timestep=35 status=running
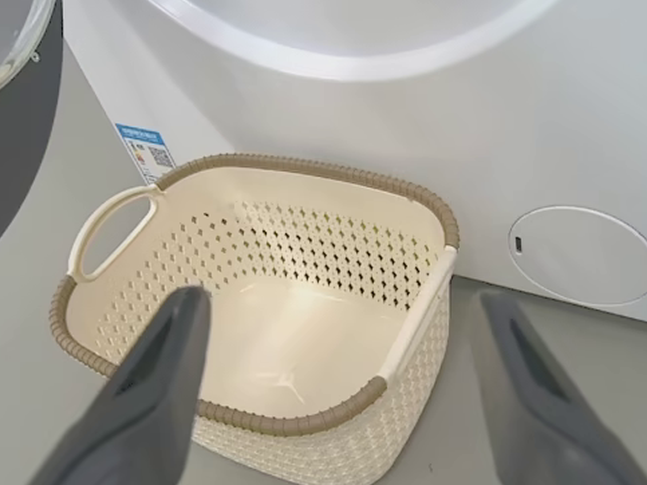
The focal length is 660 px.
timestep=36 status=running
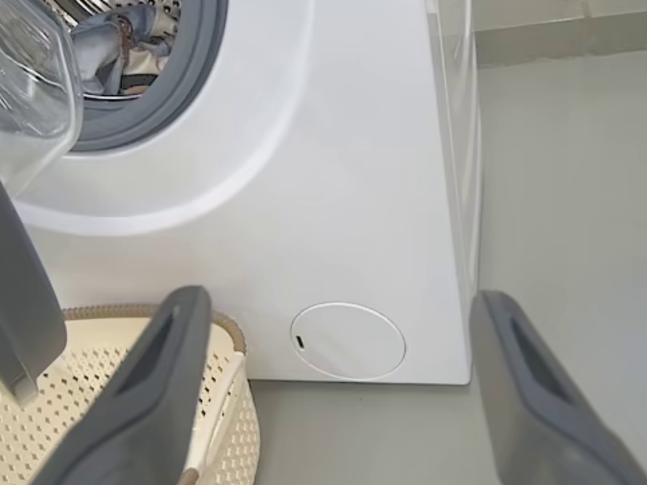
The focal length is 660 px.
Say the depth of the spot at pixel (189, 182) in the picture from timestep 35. Somewhere near 22.8 inches.
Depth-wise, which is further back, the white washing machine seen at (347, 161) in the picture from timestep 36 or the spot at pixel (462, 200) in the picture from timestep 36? I think the spot at pixel (462, 200) in the picture from timestep 36.
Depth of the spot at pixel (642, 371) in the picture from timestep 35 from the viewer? That's 19.2 inches.
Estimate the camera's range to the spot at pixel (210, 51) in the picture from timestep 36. It's 18.3 inches away.
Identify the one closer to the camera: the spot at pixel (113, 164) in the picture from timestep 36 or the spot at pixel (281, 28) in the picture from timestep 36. The spot at pixel (281, 28) in the picture from timestep 36 sits closer.
